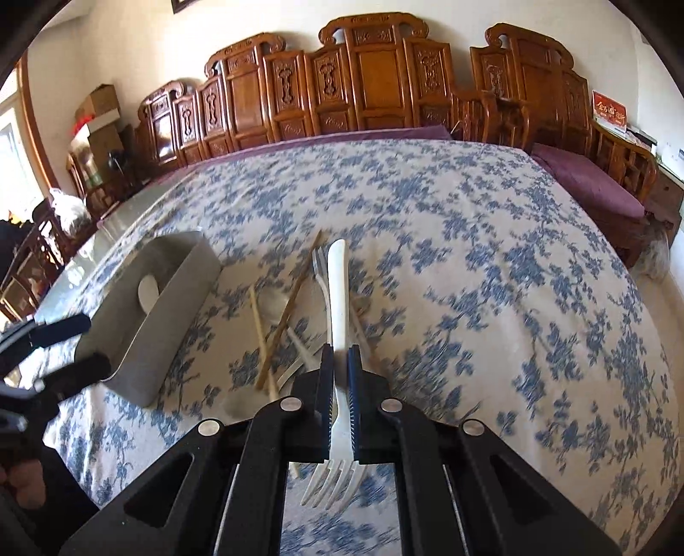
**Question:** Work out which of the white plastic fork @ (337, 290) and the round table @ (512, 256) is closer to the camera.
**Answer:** The white plastic fork

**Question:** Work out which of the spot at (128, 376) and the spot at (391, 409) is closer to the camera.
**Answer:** The spot at (391, 409)

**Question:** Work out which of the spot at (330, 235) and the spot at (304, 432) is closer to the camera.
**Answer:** The spot at (304, 432)

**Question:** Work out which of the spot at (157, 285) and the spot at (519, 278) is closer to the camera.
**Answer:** The spot at (519, 278)

